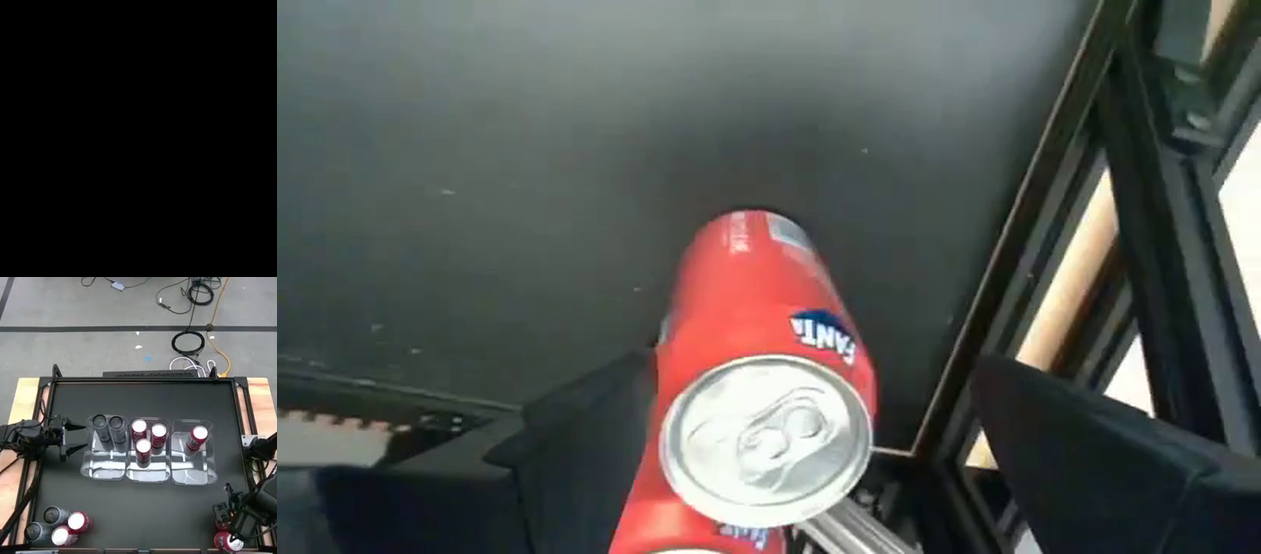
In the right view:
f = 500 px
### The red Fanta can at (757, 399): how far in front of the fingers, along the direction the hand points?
~1.6 centimetres

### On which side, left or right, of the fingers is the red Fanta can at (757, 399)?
left

